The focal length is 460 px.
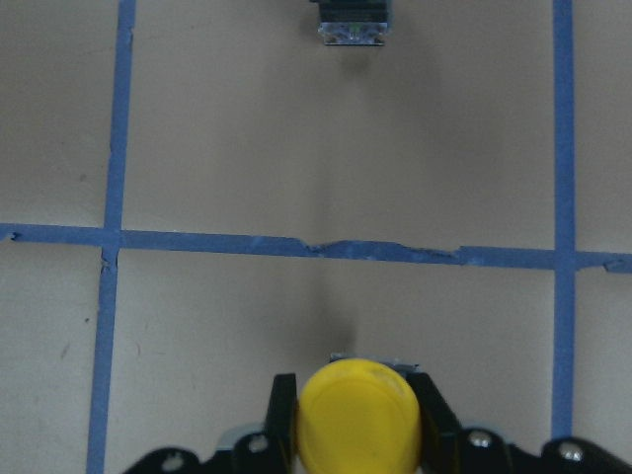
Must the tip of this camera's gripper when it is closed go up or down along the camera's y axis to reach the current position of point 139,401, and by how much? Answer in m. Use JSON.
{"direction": "down", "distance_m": 0.030}

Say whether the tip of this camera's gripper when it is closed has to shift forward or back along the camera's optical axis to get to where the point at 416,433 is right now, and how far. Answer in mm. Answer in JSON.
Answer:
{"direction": "back", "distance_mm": 24}

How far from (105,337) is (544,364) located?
231mm

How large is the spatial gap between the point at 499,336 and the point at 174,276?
0.566ft

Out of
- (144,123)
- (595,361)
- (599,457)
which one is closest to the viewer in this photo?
(599,457)

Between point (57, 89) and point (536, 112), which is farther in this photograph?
point (57, 89)

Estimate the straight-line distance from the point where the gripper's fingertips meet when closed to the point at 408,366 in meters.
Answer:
0.06

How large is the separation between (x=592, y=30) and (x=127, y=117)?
9.92 inches

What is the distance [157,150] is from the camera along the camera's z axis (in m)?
0.25

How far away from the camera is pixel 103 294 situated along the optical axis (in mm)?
251

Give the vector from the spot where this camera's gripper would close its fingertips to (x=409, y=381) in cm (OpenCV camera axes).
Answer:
(1.8, -1.1, -0.7)

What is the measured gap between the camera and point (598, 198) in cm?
22.9

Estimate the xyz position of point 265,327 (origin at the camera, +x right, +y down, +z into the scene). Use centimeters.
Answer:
(-3.0, 4.9, 24.1)

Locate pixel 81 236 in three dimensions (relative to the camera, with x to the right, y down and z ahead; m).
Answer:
(-0.134, 0.001, 0.254)

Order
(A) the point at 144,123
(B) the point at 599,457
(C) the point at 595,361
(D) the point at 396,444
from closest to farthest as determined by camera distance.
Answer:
(B) the point at 599,457 < (D) the point at 396,444 < (C) the point at 595,361 < (A) the point at 144,123

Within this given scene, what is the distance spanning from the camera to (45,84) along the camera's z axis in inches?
10.25

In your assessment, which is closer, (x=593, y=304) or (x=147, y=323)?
(x=593, y=304)

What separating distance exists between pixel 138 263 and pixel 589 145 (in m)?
0.24

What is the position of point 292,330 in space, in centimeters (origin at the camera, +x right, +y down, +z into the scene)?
(-1.5, 5.1, 24.0)

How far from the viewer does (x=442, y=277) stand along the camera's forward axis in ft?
0.77

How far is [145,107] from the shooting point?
0.833 ft

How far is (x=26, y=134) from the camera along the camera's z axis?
0.853 ft

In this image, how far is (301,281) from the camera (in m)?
0.24

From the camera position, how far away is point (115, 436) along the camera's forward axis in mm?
246

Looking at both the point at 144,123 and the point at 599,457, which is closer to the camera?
the point at 599,457

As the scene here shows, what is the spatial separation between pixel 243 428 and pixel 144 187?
0.14 metres

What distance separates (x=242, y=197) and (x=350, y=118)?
0.07 meters
